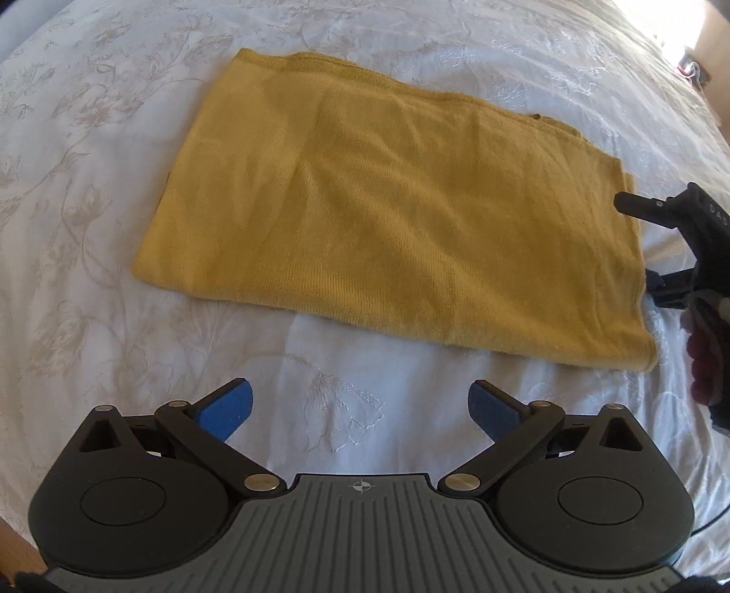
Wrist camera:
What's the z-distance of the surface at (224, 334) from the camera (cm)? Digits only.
18
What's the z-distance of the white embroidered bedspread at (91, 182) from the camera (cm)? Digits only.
20
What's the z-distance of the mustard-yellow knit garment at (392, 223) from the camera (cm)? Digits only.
21
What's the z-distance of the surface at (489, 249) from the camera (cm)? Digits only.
21
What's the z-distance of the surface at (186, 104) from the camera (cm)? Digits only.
23
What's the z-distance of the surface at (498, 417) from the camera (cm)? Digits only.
11
